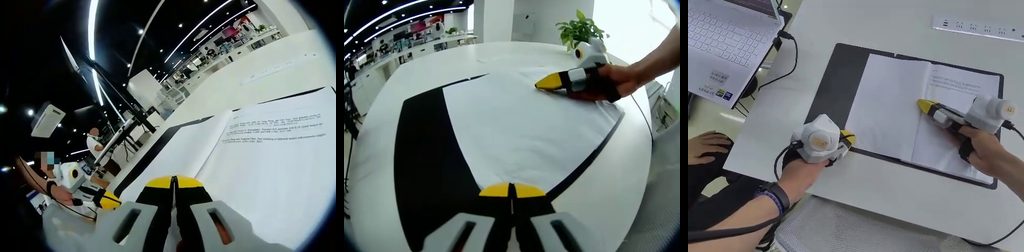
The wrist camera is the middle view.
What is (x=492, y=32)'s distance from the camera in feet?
7.243

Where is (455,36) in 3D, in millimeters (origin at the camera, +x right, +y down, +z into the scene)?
(-1175, -1846, 1980)

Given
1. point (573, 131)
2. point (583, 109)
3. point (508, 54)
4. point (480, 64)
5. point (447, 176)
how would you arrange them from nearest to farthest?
point (447, 176) < point (573, 131) < point (583, 109) < point (480, 64) < point (508, 54)

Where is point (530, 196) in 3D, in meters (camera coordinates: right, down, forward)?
(0.013, 0.052, 0.082)

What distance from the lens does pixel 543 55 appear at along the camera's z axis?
57.7 centimetres

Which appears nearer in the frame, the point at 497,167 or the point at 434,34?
the point at 497,167

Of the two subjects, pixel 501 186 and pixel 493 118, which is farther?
pixel 493 118

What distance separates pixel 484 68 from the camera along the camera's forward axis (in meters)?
0.367

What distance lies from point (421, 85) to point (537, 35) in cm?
312.7

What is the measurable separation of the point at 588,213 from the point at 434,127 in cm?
23.9

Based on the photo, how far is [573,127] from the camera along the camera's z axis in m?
0.183

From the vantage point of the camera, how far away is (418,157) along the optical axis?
0.133m

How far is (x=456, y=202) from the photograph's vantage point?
0.103m

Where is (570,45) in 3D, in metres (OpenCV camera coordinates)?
(0.398, -0.543, 0.663)

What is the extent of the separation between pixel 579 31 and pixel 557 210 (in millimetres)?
953

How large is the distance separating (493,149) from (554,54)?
746mm

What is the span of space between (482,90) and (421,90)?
173mm

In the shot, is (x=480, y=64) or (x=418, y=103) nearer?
(x=418, y=103)

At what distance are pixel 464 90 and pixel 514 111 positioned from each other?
5.02 inches

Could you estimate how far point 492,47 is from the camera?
27.81 inches

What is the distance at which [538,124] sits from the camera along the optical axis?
185 mm

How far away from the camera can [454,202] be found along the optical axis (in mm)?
102

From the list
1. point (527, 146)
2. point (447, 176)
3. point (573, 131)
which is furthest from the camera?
point (573, 131)
